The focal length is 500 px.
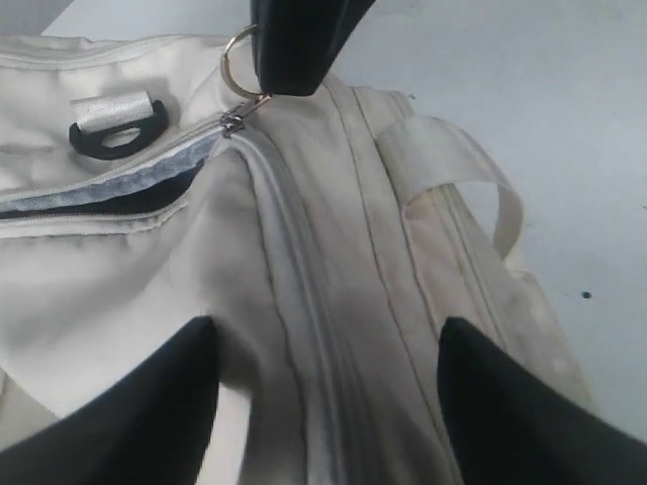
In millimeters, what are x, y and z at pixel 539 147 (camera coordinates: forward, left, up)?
(339, -147, 50)

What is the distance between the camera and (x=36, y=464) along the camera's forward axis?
0.207 feet

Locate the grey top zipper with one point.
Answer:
(304, 304)

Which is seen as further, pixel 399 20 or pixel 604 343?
pixel 399 20

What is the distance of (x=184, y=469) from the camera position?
0.095 metres

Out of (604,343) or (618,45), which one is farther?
(618,45)

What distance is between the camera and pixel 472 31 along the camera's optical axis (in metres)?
0.428

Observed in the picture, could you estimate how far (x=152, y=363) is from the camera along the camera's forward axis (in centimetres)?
9.3

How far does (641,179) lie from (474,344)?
0.271 meters

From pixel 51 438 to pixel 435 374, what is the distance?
86mm

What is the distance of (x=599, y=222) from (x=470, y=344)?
24.0cm

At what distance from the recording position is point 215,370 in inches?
4.43

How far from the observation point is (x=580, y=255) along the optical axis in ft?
0.944

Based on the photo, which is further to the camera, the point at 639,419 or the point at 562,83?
the point at 562,83

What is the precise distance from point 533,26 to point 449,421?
39.7cm

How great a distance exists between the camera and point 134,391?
83 millimetres

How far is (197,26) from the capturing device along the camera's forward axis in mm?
498

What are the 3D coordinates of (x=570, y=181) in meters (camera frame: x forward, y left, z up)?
(0.318, -0.157, 0.025)
